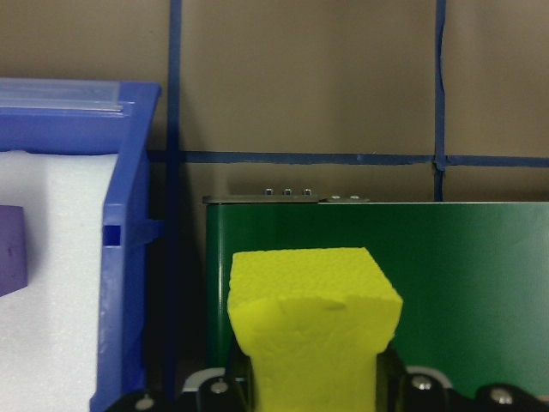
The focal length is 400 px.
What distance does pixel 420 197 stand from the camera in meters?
0.366

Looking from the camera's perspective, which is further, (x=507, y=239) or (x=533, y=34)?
(x=533, y=34)

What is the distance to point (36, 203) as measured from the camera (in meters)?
0.296

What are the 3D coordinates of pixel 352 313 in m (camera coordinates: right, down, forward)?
(0.025, 0.035, 0.130)

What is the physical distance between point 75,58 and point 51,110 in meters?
0.089

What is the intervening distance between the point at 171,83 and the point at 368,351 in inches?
11.27

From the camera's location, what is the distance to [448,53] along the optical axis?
372 mm

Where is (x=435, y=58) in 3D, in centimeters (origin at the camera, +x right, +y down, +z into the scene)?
(14.7, -13.8, 37.1)

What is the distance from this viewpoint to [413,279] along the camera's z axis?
29.1cm

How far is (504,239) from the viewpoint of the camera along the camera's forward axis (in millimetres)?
300

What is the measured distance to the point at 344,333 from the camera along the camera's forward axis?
0.428 ft

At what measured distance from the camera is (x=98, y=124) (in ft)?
0.911

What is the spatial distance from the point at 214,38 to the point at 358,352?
11.88 inches

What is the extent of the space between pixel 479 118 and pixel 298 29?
0.620 ft

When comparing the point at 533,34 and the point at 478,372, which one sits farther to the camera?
the point at 533,34

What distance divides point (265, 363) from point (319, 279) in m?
0.034

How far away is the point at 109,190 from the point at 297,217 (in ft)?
0.412

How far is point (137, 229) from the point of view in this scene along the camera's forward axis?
9.63 inches

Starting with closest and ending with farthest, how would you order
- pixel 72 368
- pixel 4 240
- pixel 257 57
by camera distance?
pixel 4 240 → pixel 72 368 → pixel 257 57

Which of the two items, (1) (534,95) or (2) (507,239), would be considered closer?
(2) (507,239)

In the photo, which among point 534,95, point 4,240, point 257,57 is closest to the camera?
point 4,240

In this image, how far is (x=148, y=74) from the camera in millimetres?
338

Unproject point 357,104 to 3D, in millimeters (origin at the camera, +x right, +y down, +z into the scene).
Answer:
(72, -93, 360)
